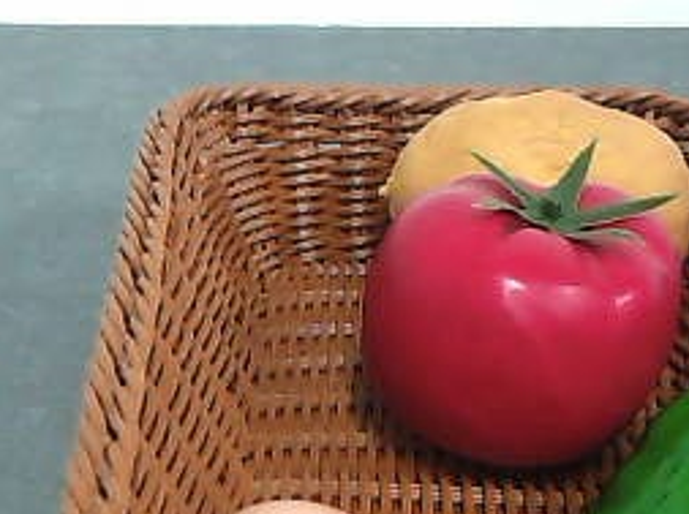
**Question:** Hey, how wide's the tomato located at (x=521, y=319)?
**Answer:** To grasp the tomato located at (x=521, y=319), the gripper must open about 0.078m.

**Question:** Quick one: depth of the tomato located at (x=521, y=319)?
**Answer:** Along the camera's viewing axis, the tomato located at (x=521, y=319) is 0.291m out.

